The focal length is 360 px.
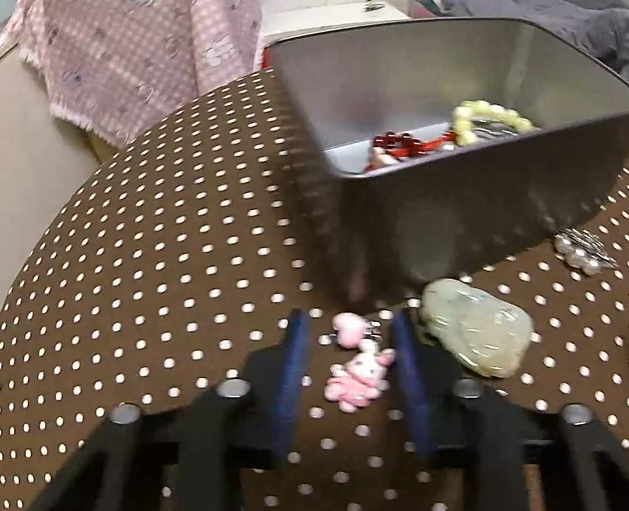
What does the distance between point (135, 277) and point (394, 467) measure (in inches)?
5.14

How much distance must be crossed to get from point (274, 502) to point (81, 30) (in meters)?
0.97

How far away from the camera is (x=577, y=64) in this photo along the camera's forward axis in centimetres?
12.3

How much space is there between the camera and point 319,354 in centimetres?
12.5

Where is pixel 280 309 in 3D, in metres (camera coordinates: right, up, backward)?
(-0.013, -0.020, -0.137)

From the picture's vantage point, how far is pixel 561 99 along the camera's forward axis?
0.14 meters

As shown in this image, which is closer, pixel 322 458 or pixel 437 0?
pixel 322 458

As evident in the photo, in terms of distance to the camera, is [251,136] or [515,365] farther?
[251,136]

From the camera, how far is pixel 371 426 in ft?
0.35

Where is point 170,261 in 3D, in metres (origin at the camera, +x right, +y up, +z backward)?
(-0.065, -0.004, -0.155)

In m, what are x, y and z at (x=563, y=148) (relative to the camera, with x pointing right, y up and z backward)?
(0.076, 0.032, -0.090)

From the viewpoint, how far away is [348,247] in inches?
3.93

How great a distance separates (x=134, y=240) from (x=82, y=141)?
96.7 cm

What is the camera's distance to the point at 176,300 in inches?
5.64

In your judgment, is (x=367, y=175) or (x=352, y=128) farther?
(x=352, y=128)

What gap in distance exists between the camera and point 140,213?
175 mm

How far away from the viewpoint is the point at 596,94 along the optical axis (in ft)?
0.39

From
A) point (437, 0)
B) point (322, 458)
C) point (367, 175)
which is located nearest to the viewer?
point (367, 175)

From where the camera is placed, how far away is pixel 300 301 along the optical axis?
0.14 metres

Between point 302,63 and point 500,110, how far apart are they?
0.12 metres

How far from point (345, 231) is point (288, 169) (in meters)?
0.10

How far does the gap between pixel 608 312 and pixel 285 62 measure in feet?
0.56

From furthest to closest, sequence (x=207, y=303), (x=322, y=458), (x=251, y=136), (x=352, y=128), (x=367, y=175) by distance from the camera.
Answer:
(x=251, y=136) > (x=352, y=128) > (x=207, y=303) > (x=322, y=458) > (x=367, y=175)
